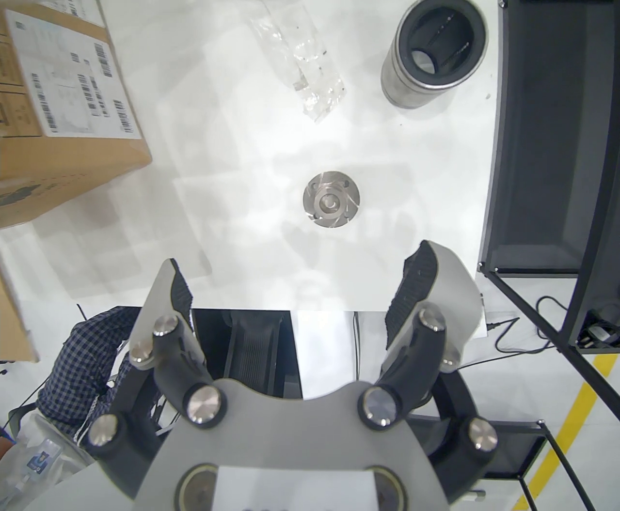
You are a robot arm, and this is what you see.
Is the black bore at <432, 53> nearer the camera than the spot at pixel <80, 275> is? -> Yes
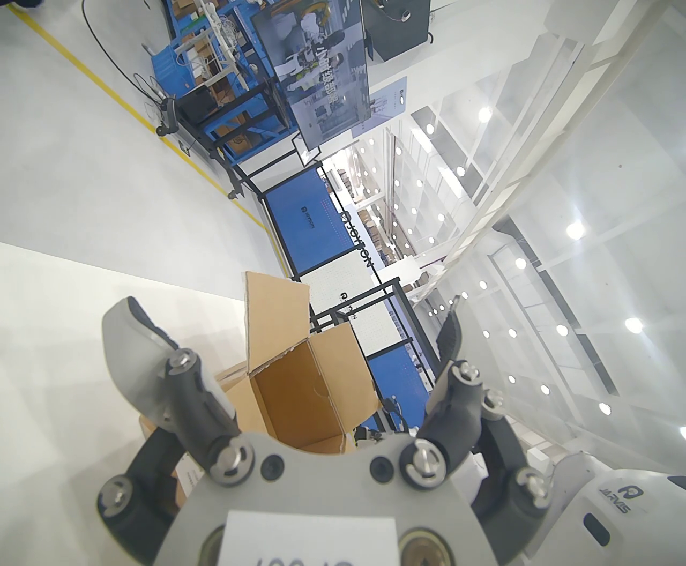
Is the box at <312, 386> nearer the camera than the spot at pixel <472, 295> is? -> Yes
